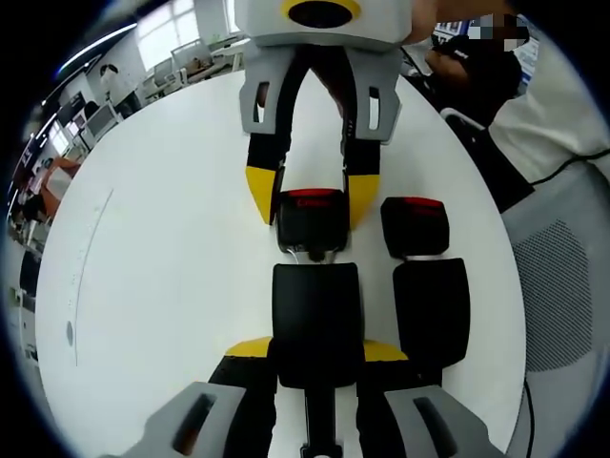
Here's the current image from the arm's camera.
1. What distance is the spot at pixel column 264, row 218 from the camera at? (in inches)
5.7
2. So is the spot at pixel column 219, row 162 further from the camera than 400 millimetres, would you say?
no
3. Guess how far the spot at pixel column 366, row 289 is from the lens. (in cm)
13.4
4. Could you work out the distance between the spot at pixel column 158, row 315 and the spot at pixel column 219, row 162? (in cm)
16.6
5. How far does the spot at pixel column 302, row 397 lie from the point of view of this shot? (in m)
0.105
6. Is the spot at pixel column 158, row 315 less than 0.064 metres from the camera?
no
